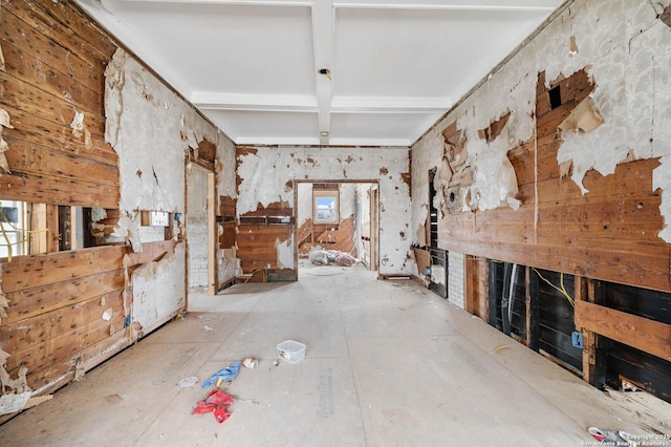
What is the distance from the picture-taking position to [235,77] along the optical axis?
3072 millimetres

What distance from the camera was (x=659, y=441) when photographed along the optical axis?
1.31 m

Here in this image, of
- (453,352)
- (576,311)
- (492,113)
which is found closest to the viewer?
(576,311)

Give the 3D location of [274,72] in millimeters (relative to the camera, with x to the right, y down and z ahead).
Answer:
(-704, -1727, 2967)

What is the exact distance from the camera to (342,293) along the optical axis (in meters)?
4.30

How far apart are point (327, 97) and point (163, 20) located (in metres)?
1.78

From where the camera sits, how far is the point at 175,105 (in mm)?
3104

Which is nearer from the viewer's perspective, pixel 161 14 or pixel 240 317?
pixel 161 14

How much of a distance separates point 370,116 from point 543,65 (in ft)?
7.67

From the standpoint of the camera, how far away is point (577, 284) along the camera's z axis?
1866 mm

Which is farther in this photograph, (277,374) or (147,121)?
(147,121)

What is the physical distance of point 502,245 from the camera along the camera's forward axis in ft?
8.46

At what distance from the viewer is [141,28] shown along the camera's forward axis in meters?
2.27

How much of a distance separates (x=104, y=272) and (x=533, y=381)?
11.0ft

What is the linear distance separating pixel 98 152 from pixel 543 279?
150 inches

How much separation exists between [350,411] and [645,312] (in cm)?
186

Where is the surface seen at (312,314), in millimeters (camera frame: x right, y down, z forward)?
(-285, 1145, 3262)

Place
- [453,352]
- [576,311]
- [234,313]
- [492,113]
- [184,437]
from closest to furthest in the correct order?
[184,437], [576,311], [453,352], [492,113], [234,313]

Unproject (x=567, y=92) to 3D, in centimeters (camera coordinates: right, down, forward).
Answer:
(170, -96, 189)

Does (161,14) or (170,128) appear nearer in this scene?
(161,14)

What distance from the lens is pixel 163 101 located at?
112 inches

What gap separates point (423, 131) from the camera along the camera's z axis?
15.2ft

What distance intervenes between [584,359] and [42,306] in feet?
12.0
